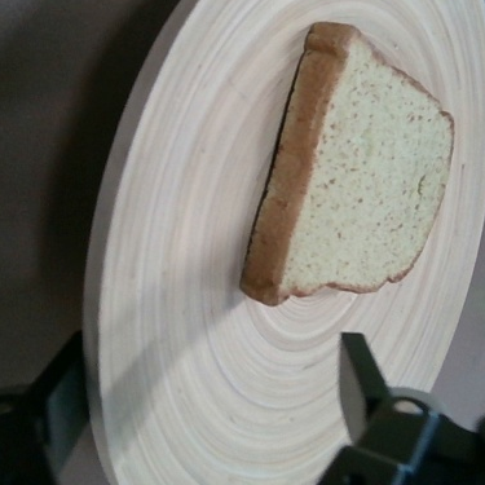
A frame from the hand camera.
Measuring x from the photo's centre, increasing to the left, is the bread @ x=360, y=167's horizontal error negative or positive?
Answer: negative
Facing the lens head-on, would the bread @ x=360, y=167 be off to your right or left?
Answer: left
